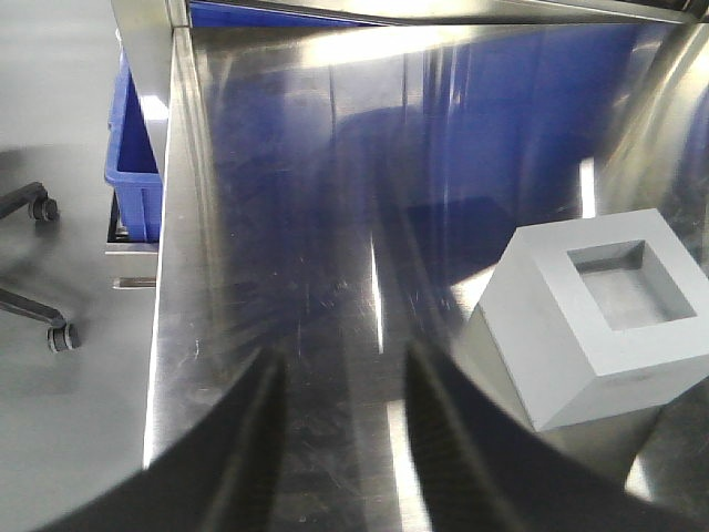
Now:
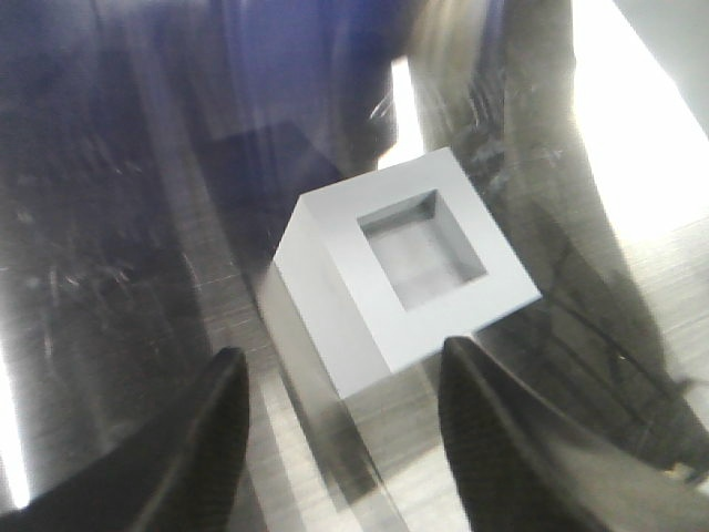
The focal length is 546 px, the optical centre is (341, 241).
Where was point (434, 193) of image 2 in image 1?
[642, 243]
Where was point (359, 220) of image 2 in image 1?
[571, 255]
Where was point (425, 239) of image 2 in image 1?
[632, 285]
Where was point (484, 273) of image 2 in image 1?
[694, 315]
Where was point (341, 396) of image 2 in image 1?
[536, 427]
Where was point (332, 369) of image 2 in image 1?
[530, 399]
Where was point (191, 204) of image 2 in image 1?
[410, 248]
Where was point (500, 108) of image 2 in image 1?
[704, 205]
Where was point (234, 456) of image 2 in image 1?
on the gripper
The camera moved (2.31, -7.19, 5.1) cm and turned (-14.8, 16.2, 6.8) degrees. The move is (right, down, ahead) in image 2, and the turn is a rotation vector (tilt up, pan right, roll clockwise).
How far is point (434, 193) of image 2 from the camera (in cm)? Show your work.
Same point in image 1: (642, 243)
Lens distortion: small
With the camera's turn undone = (642, 243) rotated by (14.8, -16.2, -6.8) degrees = (461, 81)
Disparity in y = 81 - 193 = -112 px
Pixels from centre = 81 - 241 = -160 px
Depth = (focal length × move down - pixels from centre × move ahead) / disparity = (546 × (-7.19) - (-160) × 5.1) / (-112) = (-3925.74 - (-816)) / (-112) = -3109.74 / (-112) = 27.8 cm
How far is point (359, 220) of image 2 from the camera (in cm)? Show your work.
Same point in image 1: (571, 255)
Lens distortion: small
With the camera's turn undone = (571, 255) rotated by (14.8, -16.2, -6.8) degrees = (400, 98)
Disparity in y = 98 - 220 = -122 px
Pixels from centre = 98 - 241 = -143 px
Depth = (focal length × move down - pixels from centre × move ahead) / disparity = (546 × (-7.19) - (-143) × 5.1) / (-122) = (-3925.74 - (-729.3)) / (-122) = -3196.44 / (-122) = 26.2 cm
